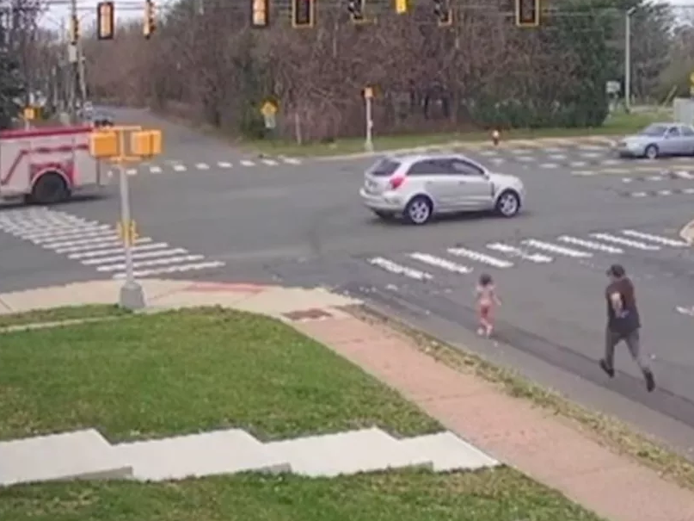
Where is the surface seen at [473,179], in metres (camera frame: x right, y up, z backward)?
(2.87, 1.84, -34.40)

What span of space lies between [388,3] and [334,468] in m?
61.1

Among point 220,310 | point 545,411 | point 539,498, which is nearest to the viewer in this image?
point 539,498

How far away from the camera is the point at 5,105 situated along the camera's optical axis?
6345 cm

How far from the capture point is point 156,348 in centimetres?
1802

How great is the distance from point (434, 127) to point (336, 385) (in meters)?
58.9

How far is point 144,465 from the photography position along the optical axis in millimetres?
12145

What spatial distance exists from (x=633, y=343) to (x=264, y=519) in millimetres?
8431

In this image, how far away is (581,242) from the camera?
1202 inches

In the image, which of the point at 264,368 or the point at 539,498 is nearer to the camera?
the point at 539,498

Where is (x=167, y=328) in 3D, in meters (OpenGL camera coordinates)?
(-2.35, -0.89, -19.88)

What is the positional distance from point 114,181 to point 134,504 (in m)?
38.6

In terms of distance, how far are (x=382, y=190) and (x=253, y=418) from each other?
19.9 m

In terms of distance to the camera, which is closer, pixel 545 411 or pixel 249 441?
pixel 249 441

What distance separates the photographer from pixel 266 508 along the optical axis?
418 inches

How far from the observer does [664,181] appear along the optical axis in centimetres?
4441

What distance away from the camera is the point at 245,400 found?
48.9 feet

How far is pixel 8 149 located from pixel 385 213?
12.6 m

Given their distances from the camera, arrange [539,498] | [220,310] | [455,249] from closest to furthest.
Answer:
[539,498], [220,310], [455,249]

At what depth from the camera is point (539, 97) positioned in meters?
74.3

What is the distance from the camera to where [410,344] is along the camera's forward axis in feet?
63.5

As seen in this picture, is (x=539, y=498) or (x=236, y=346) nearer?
(x=539, y=498)

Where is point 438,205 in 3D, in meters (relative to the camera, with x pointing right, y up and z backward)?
(2.04, 1.23, -33.95)
